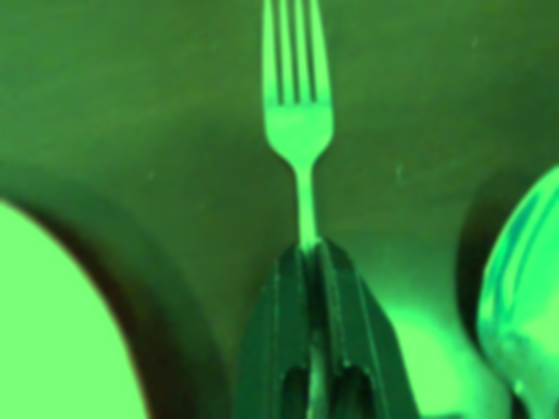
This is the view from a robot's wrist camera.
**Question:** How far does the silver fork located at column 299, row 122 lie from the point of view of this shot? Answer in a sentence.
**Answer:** The silver fork located at column 299, row 122 sits about 10.9 centimeters away.

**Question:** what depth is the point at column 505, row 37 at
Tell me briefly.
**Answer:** Roughly 12.0 centimeters from the viewpoint.

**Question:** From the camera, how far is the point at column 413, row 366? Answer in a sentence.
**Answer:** The camera is 10.2 centimeters from the point at column 413, row 366.

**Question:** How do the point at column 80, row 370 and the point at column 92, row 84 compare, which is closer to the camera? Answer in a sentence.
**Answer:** The closer one is the point at column 80, row 370.

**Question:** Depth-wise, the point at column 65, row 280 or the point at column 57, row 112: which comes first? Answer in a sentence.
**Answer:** It's the point at column 65, row 280.

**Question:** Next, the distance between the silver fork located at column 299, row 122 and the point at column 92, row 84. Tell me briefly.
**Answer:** About 7.5 centimeters, straight-line.

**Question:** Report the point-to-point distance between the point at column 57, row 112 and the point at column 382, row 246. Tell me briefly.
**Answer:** About 11.9 centimeters, straight-line.

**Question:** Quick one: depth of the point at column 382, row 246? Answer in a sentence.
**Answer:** It's 11.0 centimeters away.

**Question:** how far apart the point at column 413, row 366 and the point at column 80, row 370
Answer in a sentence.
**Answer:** I'd say 9.3 centimeters.

